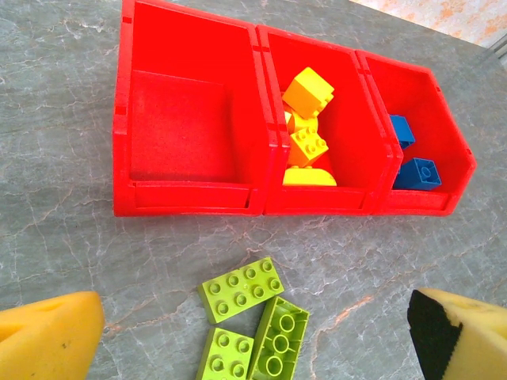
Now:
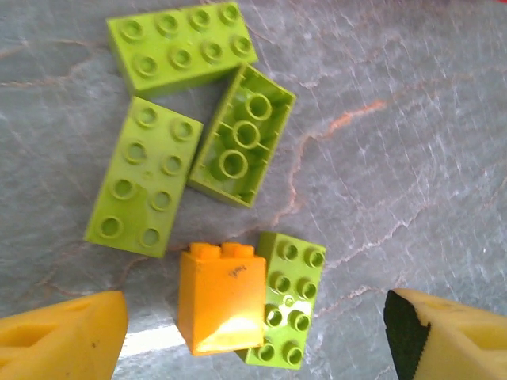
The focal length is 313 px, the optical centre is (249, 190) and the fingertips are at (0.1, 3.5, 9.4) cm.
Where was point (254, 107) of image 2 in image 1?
[284, 323]
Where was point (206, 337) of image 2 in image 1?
out of view
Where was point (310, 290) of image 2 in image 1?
out of view
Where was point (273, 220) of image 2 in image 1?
out of view
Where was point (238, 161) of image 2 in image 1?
[277, 363]
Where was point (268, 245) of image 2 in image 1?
out of view
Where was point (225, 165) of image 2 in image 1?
[269, 367]
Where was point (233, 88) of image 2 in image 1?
[270, 314]
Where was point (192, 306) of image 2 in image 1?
out of view
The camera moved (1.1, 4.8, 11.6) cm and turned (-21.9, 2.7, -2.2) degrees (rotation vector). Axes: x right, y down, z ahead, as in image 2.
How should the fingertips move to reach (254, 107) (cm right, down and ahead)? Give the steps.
Match in image 1: (284, 323)
Lens distortion: small
Without the rotation = (284, 323) rotated by (21.9, -2.7, 2.2) degrees = (264, 197)
Parallax in y = 197 - 107 = 90 px
Pixels from centre = 197 - 190 = 7 px
Depth = (focal length * move down - pixels from centre * move ahead) / parallax = (313 * 4.8 - 7 * 11.6) / 90 = (1502.4 - 81.2) / 90 = 1421.2 / 90 = 15.8 cm
Right of the camera = (x - centre x) * depth / focal length = (254 - 249) * 15.8 / 313 = 0.3 cm
Down from the camera = (y - centre y) * depth / focal length = (107 - 190) * 15.8 / 313 = -4.2 cm
Offset = (right, down, depth) - fingertips = (0.3, -4.2, 15.8) - (0.1, 3.5, 9.4) = (0.2, -7.7, 6.4) cm
Between the fingers? no
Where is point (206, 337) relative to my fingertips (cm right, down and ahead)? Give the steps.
Match in image 1: out of view, so can't triangulate
Depth ~ 12.5 cm
Right of the camera = (x - centre x) * depth / focal length = (206 - 249) * 12.5 / 313 = -1.7 cm
Down from the camera = (y - centre y) * depth / focal length = (337 - 190) * 12.5 / 313 = 5.9 cm
Offset = (right, down, depth) - fingertips = (-1.7, 5.9, 12.5) - (0.1, 3.5, 9.4) = (-1.8, 2.4, 3.1) cm
Between the fingers? no
